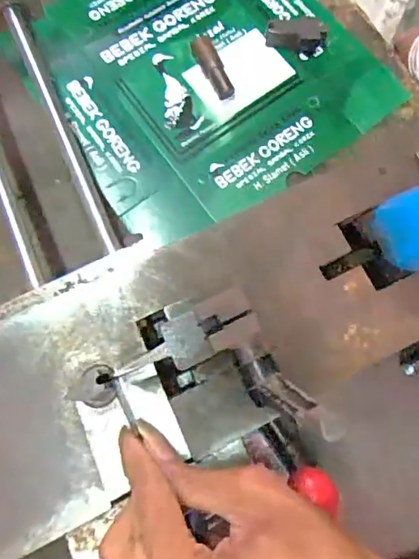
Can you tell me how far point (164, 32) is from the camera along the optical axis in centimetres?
44.8

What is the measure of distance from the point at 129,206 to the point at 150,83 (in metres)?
0.122

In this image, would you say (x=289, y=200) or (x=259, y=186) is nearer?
(x=289, y=200)

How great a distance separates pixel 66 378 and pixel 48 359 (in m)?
0.015

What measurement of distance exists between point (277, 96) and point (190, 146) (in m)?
0.097

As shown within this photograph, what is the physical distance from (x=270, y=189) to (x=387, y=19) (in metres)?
1.097

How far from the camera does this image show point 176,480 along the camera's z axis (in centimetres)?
24.4

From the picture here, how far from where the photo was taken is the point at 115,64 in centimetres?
44.2

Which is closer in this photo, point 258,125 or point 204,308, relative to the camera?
point 204,308

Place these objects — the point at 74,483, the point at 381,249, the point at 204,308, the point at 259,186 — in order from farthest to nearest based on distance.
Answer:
the point at 259,186, the point at 381,249, the point at 74,483, the point at 204,308

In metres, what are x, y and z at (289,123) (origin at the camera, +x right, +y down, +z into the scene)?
(0.074, -0.145, 0.440)

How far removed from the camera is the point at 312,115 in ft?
1.448

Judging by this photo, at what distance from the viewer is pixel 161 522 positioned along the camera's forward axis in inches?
8.38

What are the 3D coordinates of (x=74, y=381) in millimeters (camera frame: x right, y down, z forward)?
(-72, 52, 280)

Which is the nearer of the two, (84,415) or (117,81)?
(84,415)

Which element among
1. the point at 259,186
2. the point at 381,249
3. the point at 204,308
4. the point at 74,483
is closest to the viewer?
the point at 204,308

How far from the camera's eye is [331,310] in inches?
11.54

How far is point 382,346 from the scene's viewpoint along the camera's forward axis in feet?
0.950

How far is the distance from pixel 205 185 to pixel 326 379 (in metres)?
0.208

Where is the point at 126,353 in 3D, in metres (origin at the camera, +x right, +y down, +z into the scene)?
(-0.046, 0.038, 0.283)

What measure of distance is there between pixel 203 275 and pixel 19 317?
0.105m

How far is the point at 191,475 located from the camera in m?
0.247

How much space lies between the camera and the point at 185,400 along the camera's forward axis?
0.281 metres
